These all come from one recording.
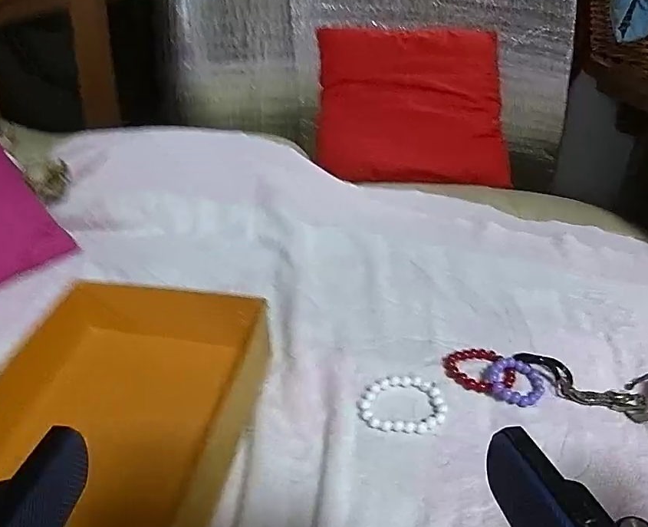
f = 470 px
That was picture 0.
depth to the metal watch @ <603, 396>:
0.368 meters
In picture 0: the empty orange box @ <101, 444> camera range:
0.315 meters
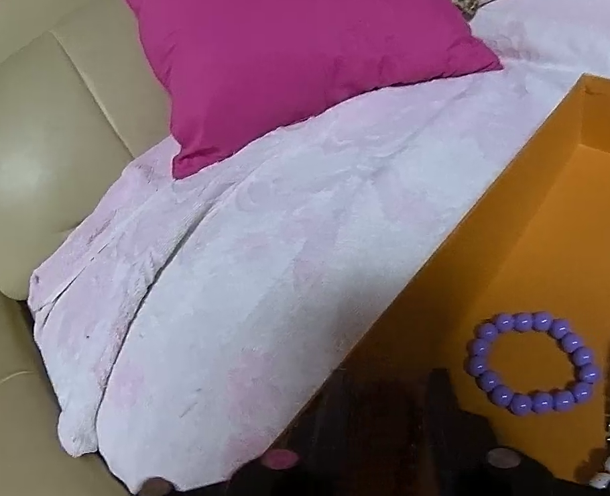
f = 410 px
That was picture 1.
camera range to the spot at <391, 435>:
0.149 meters
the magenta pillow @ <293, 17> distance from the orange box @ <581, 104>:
0.285 meters
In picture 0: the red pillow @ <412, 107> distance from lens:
0.919 meters
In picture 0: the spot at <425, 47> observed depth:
0.951 meters
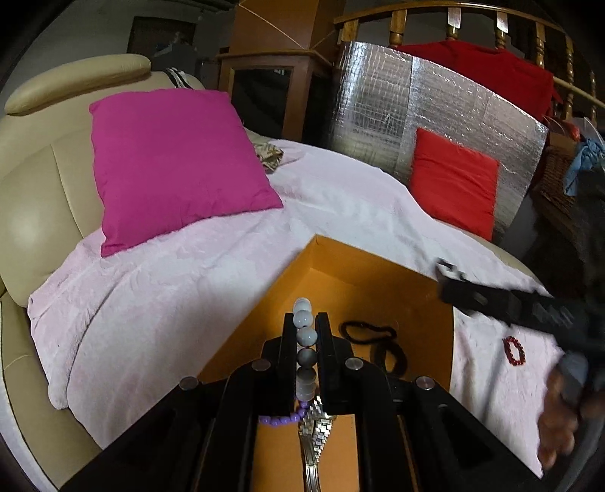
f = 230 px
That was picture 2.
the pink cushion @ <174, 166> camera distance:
0.346 meters
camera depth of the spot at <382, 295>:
0.310 meters
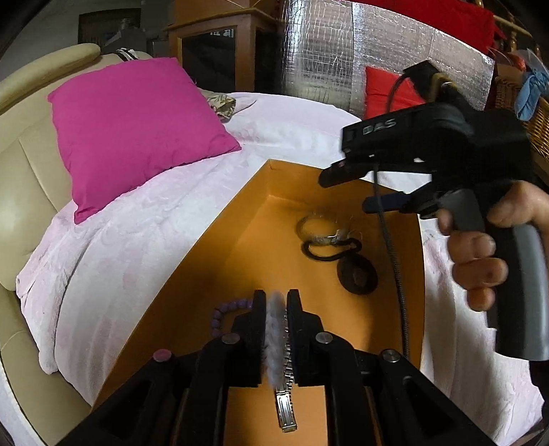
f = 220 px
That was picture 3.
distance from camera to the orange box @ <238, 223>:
0.249 meters
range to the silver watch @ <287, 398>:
0.128 meters
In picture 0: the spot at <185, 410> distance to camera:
0.350 meters
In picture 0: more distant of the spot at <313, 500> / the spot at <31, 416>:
The spot at <31, 416>
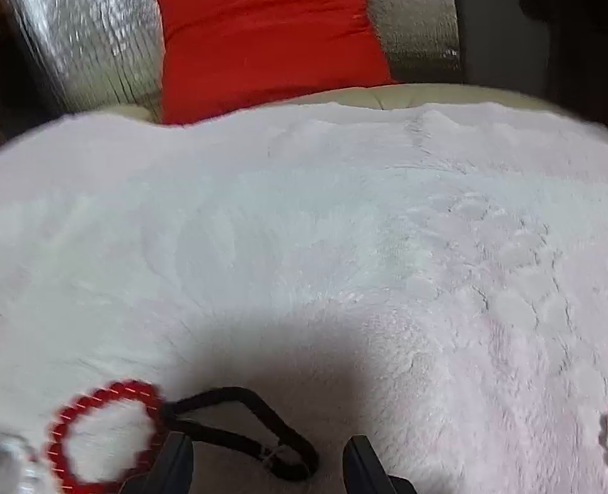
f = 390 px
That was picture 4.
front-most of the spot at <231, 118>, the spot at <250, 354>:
The spot at <250, 354>
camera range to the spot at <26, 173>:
0.466 meters
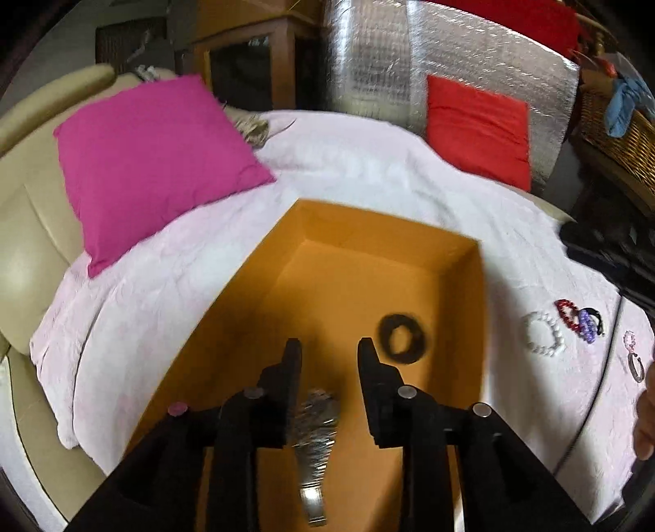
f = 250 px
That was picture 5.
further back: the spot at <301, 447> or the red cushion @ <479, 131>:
The red cushion @ <479, 131>
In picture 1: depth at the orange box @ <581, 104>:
0.226 meters
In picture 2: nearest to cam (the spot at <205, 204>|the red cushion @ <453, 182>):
The spot at <205, 204>
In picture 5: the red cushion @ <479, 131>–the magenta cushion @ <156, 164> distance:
0.872 meters
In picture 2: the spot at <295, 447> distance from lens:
0.153 meters
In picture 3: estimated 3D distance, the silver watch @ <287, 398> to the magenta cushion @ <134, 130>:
0.461 meters
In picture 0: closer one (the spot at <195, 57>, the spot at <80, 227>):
The spot at <80, 227>
